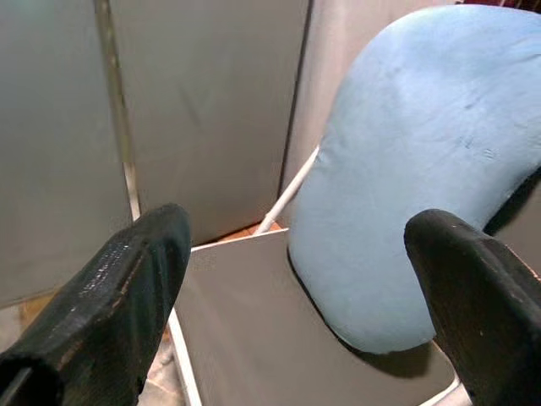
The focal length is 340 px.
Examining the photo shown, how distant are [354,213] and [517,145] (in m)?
0.203

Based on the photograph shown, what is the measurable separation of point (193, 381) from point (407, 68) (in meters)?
0.492

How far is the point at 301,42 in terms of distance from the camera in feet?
2.654

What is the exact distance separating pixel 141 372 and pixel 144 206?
2.521ft

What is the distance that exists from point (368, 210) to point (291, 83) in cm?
48.6

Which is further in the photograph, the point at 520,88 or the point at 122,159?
the point at 122,159

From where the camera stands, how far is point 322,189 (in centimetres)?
54.1

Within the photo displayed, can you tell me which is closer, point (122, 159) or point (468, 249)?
point (468, 249)

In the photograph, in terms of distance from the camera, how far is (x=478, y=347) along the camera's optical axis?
2.81 inches

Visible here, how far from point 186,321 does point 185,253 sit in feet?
1.488

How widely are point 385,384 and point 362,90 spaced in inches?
16.21

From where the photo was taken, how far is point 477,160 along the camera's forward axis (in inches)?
14.64

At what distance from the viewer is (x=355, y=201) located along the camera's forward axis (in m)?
0.484

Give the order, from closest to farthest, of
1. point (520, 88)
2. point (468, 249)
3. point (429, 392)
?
point (468, 249), point (520, 88), point (429, 392)

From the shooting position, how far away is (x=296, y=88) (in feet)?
2.819

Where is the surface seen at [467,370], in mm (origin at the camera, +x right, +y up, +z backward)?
(43, -38, -76)

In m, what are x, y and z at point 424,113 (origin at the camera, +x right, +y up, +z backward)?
(0.188, 0.103, -0.420)

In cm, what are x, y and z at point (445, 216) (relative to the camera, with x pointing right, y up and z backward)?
(4.7, -0.5, -9.3)

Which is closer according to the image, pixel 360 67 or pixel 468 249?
pixel 468 249

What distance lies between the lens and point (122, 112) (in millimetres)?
654

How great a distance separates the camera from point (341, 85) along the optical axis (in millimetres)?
552

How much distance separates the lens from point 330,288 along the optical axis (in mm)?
502

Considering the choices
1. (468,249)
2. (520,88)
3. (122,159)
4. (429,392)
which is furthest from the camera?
(122,159)
